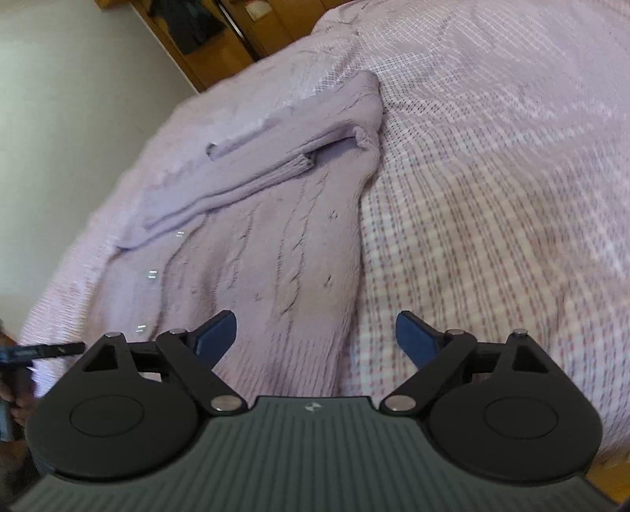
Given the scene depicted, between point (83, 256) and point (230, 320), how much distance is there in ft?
2.50

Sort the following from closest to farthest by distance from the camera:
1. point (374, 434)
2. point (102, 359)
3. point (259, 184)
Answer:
point (374, 434), point (102, 359), point (259, 184)

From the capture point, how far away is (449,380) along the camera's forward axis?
65 millimetres

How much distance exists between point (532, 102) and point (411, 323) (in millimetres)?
308

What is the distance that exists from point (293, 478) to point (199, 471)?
0.65 inches

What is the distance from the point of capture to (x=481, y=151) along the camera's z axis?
0.682ft

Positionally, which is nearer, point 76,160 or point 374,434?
point 374,434

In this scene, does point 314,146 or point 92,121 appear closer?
point 314,146

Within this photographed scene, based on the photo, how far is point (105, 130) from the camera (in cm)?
214.2

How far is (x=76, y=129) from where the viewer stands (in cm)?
184.7

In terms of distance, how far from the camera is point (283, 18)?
217.9 centimetres

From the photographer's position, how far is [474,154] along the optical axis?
0.684ft

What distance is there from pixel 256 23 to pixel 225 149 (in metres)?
2.73

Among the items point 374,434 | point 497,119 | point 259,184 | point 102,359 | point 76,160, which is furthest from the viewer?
point 76,160

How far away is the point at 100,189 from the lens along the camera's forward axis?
204.0 cm

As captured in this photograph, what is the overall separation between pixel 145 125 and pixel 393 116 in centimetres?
321.4

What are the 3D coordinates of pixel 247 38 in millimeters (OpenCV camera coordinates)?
(-662, -2196, 2384)

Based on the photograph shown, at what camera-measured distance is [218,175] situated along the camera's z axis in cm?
43.8

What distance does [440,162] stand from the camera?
22.4cm

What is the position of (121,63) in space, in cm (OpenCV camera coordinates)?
(-222.1, -218.6, 232.8)

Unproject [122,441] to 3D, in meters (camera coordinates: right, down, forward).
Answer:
(-0.037, 0.037, 0.038)

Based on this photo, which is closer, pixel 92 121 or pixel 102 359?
pixel 102 359

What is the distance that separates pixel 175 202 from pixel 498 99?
1.638 ft
